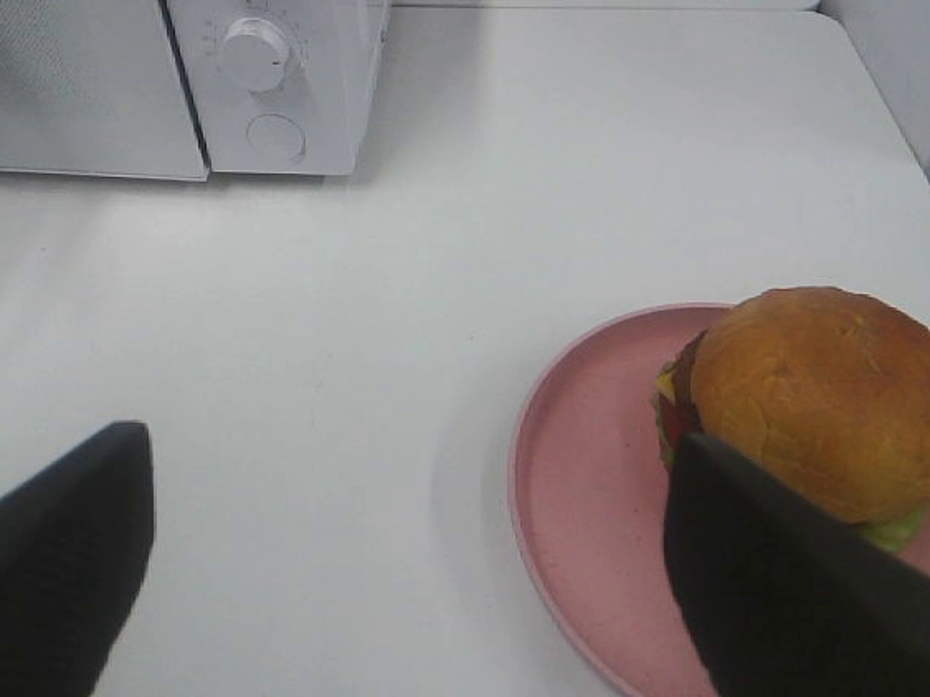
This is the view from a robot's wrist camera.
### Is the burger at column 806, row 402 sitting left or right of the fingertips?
Right

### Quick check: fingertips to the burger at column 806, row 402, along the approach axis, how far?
15.7 cm

